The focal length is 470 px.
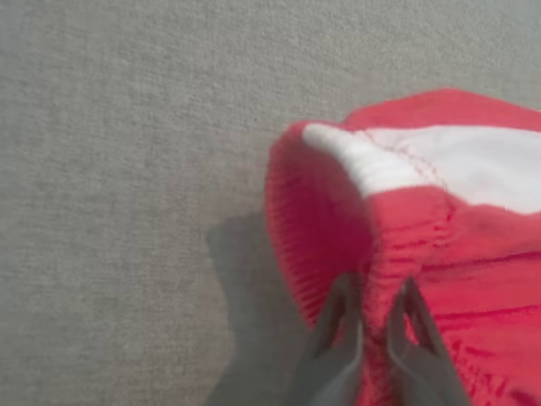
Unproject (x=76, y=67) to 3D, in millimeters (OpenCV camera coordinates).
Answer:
(-50, -35, 141)

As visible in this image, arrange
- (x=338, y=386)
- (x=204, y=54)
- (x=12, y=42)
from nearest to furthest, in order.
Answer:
1. (x=338, y=386)
2. (x=12, y=42)
3. (x=204, y=54)

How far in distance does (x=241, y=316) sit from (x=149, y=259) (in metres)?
0.029

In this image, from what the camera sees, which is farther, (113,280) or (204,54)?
(204,54)

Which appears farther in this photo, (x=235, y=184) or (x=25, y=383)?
(x=235, y=184)

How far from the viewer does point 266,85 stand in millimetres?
166

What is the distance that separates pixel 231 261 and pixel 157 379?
37mm

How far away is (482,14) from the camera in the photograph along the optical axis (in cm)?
25.1

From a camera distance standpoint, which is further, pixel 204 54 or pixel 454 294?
pixel 204 54

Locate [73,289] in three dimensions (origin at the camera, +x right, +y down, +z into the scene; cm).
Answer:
(-4.6, 2.1, 12.2)

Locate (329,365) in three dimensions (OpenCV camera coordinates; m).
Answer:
(0.010, 0.027, 0.076)

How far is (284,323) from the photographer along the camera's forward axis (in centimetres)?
14.0

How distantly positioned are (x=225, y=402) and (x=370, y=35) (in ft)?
0.499

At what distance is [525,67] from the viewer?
25.1 cm

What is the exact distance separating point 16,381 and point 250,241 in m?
0.065

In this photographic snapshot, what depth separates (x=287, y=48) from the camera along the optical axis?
17.6 cm

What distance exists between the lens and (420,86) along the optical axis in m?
0.201

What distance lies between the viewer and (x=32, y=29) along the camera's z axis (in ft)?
0.462

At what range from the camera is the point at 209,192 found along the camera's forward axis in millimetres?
144

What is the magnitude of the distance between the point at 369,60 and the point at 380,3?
0.037m

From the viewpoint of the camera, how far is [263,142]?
15.7 centimetres

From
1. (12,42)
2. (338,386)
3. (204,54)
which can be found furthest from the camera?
(204,54)

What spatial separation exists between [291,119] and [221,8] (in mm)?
43
